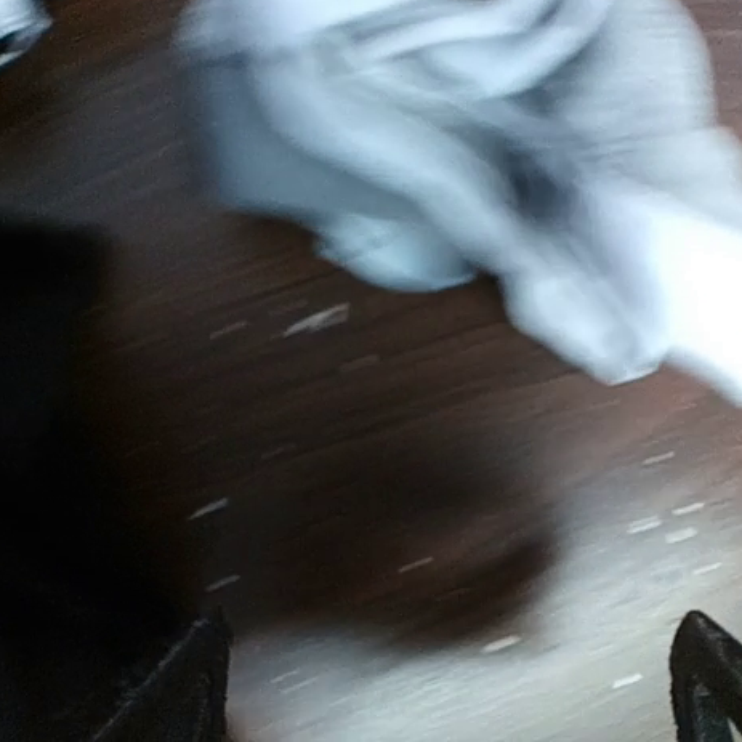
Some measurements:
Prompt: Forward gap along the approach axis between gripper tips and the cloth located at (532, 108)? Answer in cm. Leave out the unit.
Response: 7.5

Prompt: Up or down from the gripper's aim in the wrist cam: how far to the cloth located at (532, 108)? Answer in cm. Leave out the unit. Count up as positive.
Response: 9.5

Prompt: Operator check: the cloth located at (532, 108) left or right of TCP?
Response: right

